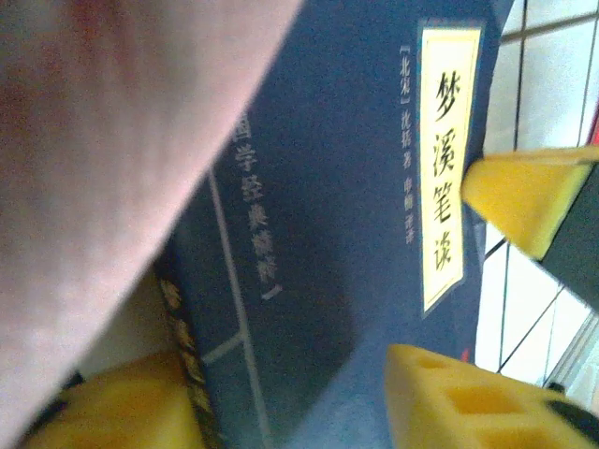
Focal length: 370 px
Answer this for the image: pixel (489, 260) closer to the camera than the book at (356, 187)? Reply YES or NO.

NO

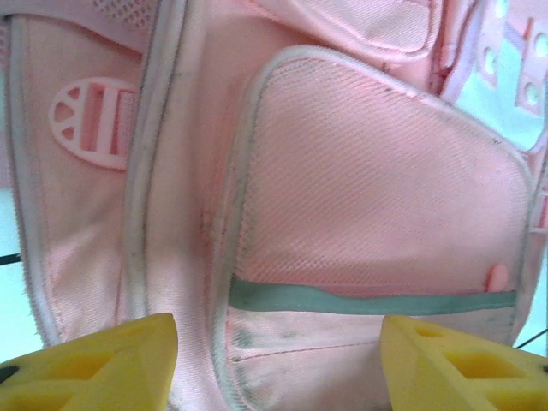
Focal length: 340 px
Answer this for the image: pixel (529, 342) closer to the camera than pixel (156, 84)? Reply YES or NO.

NO

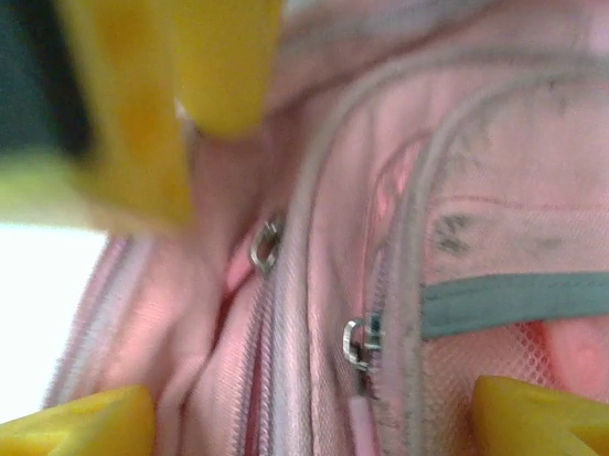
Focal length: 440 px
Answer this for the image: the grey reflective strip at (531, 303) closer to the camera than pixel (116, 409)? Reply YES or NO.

NO

